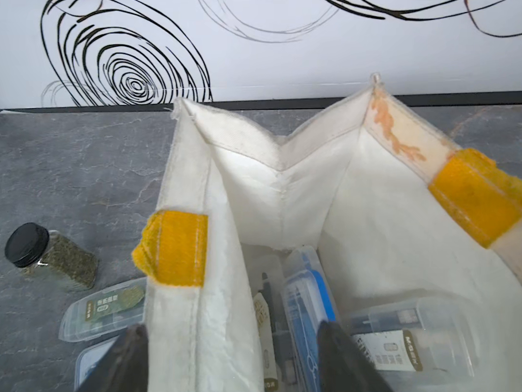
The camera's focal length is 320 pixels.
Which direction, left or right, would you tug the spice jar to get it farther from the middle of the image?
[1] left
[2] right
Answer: 1
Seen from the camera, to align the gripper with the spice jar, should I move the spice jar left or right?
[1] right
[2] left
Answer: 1
